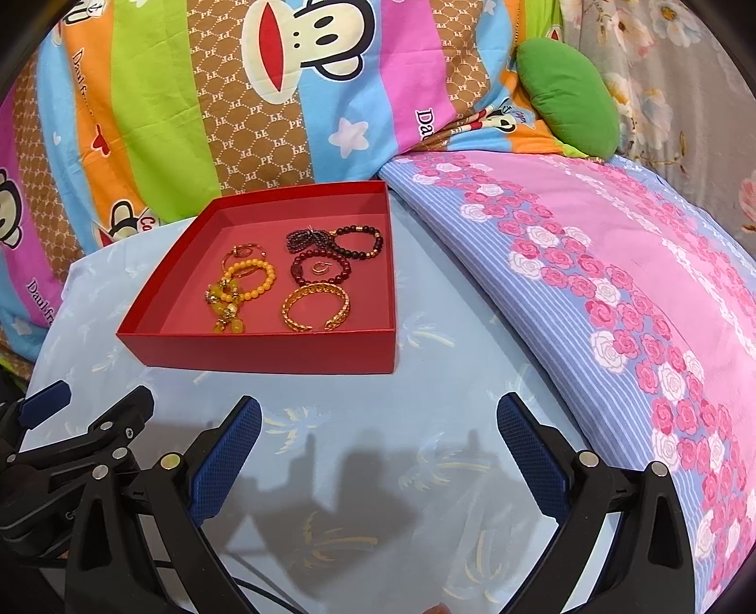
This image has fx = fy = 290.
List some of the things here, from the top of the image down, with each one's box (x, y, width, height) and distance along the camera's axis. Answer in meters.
- red box: [117, 180, 279, 194]; 0.248 m
- black bead bracelet: [286, 228, 47, 26]; 0.323 m
- dark red bead bracelet: [290, 249, 61, 37]; 0.284 m
- gold ring: [311, 261, 21, 15]; 0.294 m
- gold bangle: [282, 282, 69, 50]; 0.235 m

